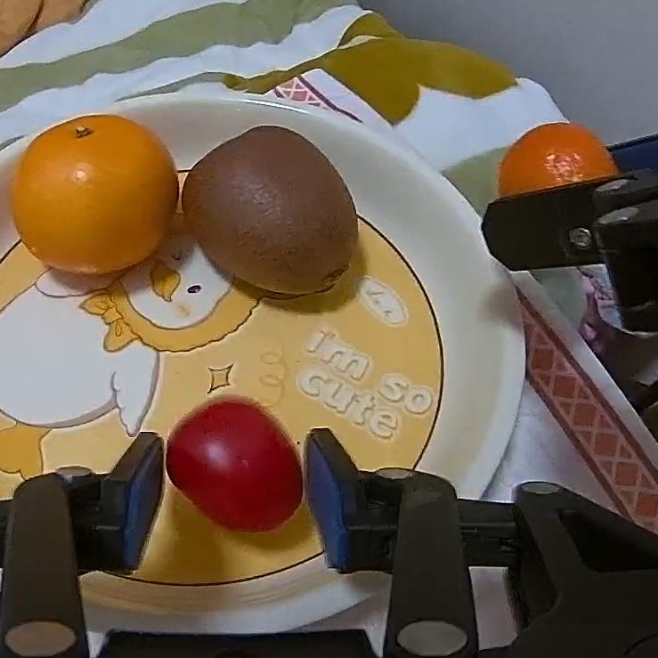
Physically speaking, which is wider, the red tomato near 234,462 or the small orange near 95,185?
small orange
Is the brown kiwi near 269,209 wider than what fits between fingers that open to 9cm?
no
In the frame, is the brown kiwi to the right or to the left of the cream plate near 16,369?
right
